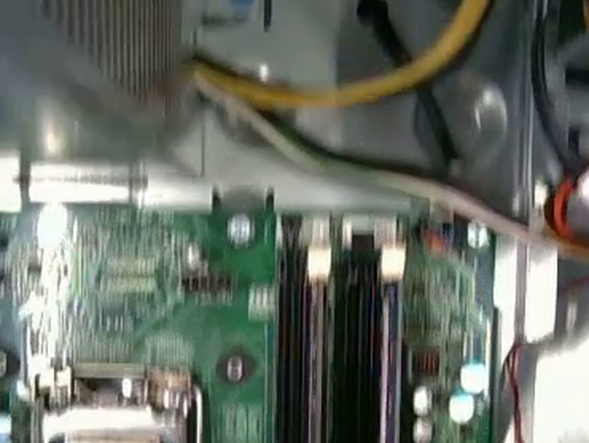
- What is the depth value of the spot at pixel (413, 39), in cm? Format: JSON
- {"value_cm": 21.1}
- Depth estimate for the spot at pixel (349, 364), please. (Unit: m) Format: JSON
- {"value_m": 0.191}
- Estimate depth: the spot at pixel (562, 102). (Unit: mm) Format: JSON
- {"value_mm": 205}
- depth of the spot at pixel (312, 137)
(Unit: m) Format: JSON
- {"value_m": 0.191}
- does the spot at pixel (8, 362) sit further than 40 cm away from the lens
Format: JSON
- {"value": false}
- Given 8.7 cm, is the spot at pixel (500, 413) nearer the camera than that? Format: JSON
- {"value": false}
